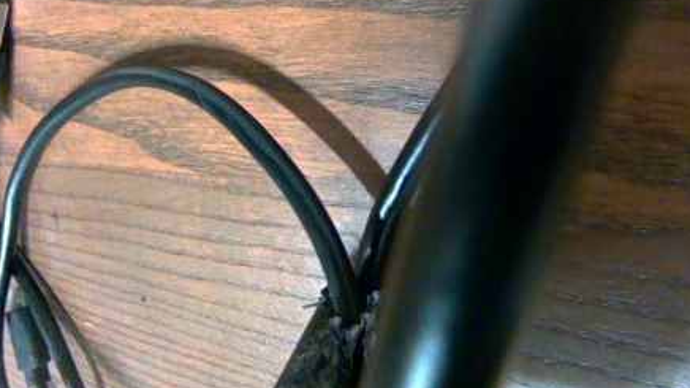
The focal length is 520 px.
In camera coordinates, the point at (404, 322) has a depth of 8.3 cm.
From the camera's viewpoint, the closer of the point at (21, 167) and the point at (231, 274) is the point at (231, 274).
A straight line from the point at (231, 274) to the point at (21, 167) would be 7.4 cm long.
